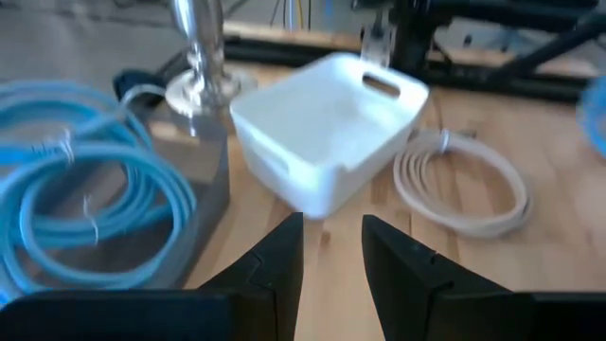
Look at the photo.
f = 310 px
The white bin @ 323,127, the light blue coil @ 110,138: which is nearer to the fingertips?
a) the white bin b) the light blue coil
b

